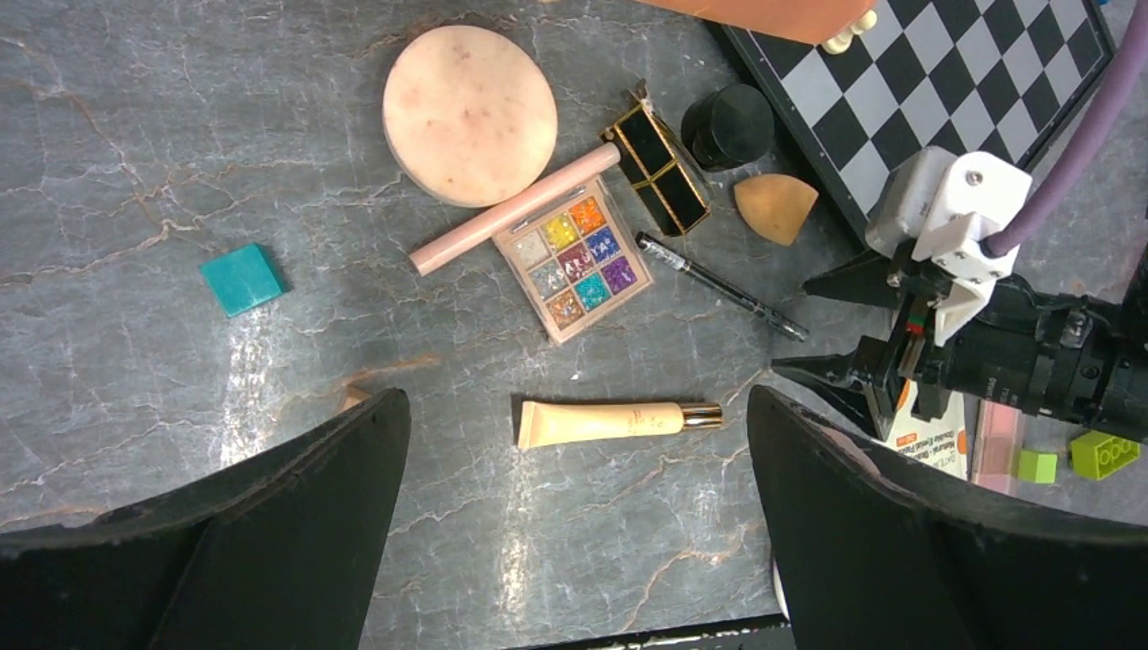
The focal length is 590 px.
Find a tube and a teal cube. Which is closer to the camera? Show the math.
Tube: at (555, 423), depth ≈ 32.4 cm
Teal cube: at (241, 276), depth ≈ 25.2 cm
Comparison: 25.2 < 32.4
Answer: teal cube
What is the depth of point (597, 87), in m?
0.334
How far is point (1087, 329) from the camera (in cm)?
24.5
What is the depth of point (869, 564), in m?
0.085
